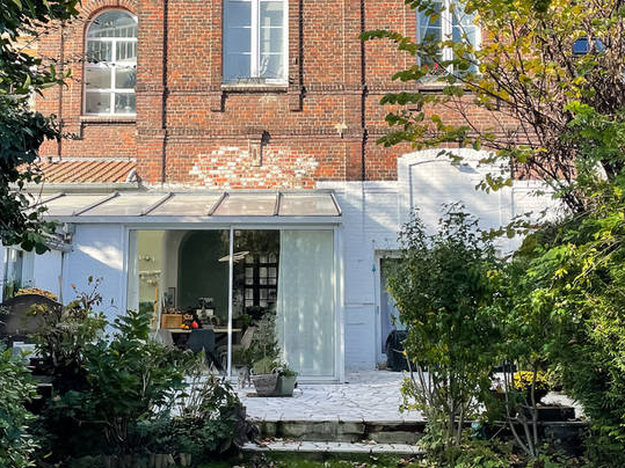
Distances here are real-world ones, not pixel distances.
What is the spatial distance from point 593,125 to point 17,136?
4665 millimetres

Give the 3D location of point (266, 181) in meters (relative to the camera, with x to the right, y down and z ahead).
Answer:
(-0.86, -1.00, 15.48)

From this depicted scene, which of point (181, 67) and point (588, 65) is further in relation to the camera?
point (181, 67)

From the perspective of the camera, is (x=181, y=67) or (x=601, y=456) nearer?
(x=601, y=456)

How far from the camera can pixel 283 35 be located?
15655 millimetres

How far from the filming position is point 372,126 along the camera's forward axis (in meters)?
15.4

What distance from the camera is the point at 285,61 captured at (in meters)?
15.6

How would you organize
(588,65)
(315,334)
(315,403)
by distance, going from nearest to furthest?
(588,65), (315,403), (315,334)

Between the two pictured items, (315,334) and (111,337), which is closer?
(111,337)

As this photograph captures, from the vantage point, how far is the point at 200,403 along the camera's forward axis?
863cm

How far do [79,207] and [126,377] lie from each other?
281 inches

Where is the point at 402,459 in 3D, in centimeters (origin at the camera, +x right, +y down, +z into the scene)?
(91, 225, 864)

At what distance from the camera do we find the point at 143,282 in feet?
56.1

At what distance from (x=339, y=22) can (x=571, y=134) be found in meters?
8.89

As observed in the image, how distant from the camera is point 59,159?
660 inches

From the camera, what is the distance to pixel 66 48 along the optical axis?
1715 cm

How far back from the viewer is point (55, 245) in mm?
13670

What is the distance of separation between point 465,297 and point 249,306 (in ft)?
35.6

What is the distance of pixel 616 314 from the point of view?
22.4 feet

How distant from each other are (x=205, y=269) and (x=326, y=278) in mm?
6967

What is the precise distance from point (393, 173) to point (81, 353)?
8.72 m

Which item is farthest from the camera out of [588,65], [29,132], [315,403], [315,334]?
[315,334]

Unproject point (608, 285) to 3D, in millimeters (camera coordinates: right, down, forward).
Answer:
(2420, 411, 6889)
